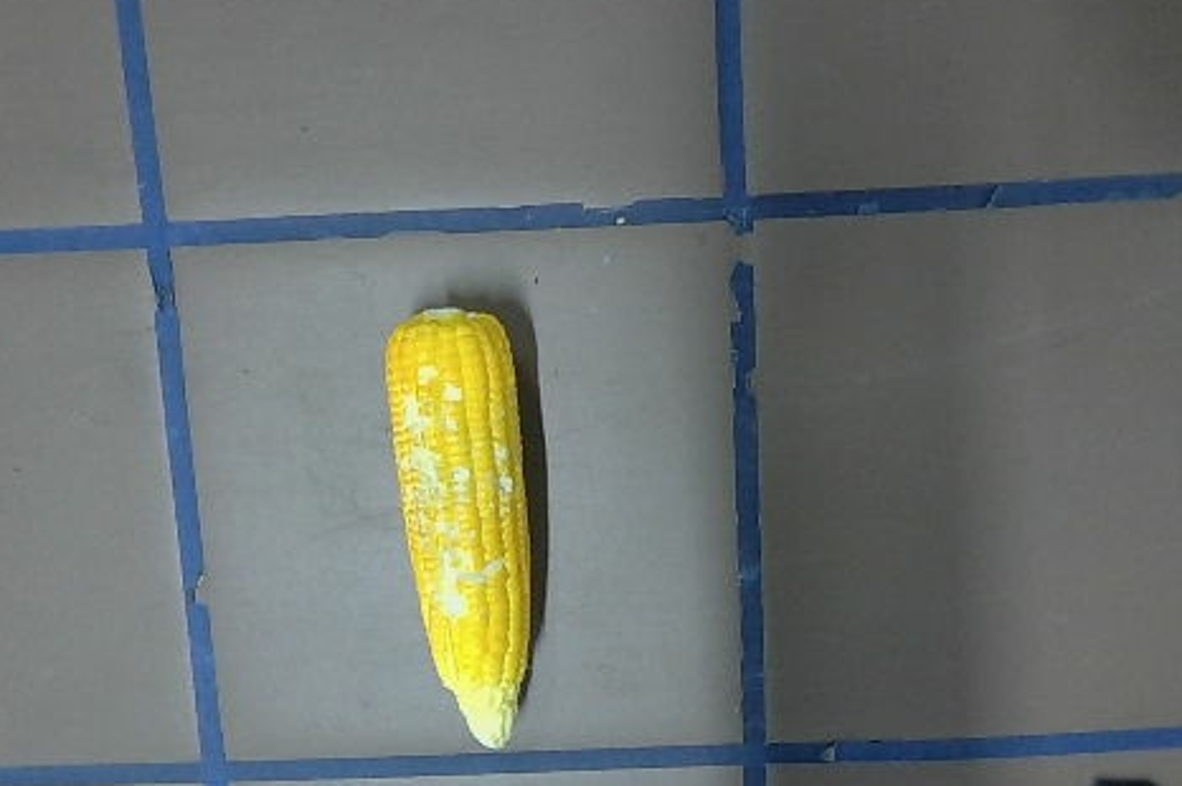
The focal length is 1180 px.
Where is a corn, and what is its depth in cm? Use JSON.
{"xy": [450, 368], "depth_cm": 44.4}
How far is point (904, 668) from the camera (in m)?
0.51
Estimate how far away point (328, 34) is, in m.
0.47
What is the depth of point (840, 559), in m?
0.50
